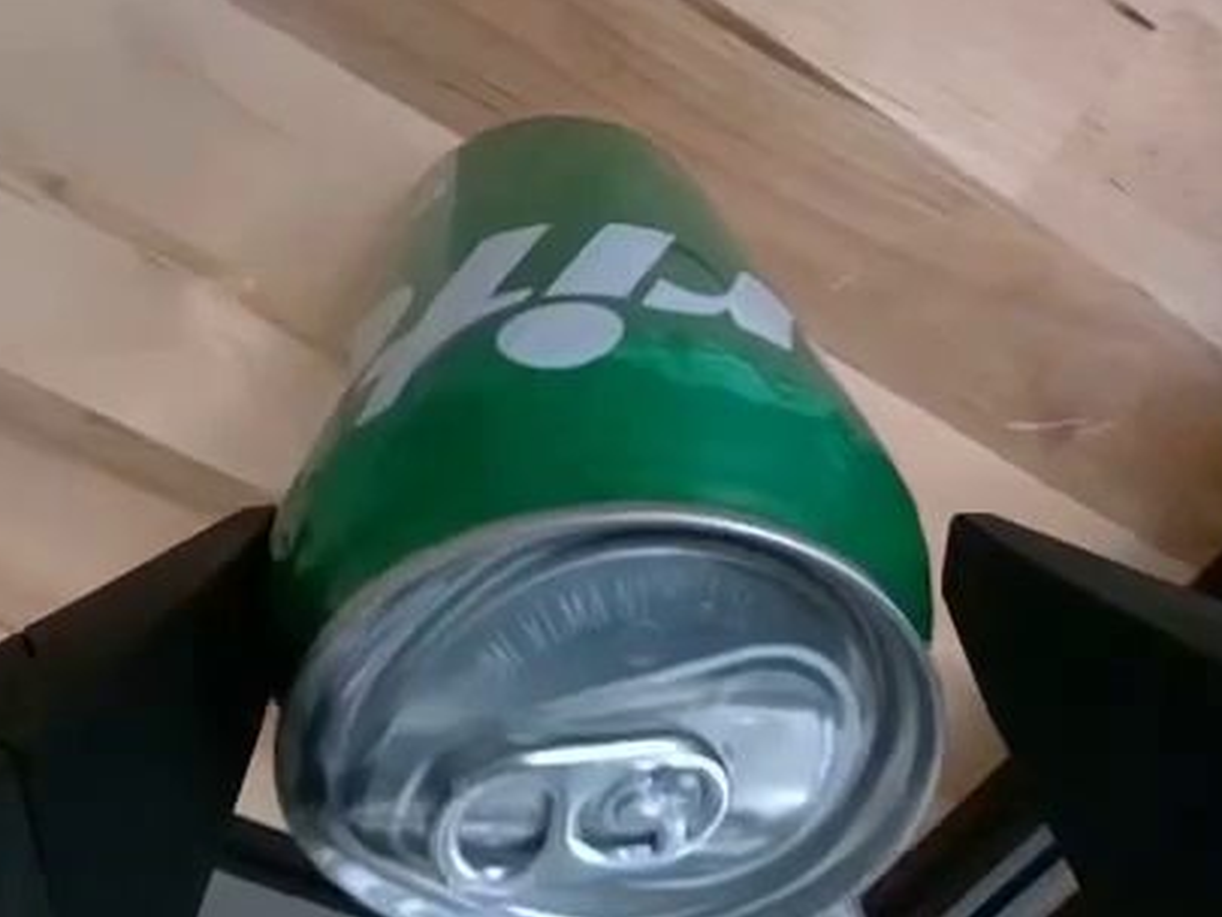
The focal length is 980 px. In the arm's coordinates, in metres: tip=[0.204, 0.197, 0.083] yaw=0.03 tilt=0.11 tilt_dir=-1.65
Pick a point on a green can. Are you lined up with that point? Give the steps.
Green can: pixel (604, 589)
Going straight down, the gripper lands at: (644, 544)
Offset right in the picture ≈ -0.006 m
Offset up in the picture ≈ 0.017 m (measured parallel to the ground, though from here the point appears below the landing spot)
Picture right, in the arm's axes = (cos(yaw), sin(yaw)) = (cos(0.03), sin(0.03)) = (1.000, 0.030)
Picture up, in the arm's axes = (-sin(yaw), cos(yaw)) = (-0.030, 1.000)
Move = offset right × picture right + offset up × picture up = -0.006 × (1.000, 0.030) + 0.017 × (-0.030, 1.000) = (-0.007, 0.017) m
Target = tip + move = (0.204, 0.197) + (-0.007, 0.017) = (0.197, 0.214) m
Distance to move = √((-0.007)² + 0.017²) = 0.018 m
Lined up (within 0.02 m)? 0.018 < 0.02, so yes
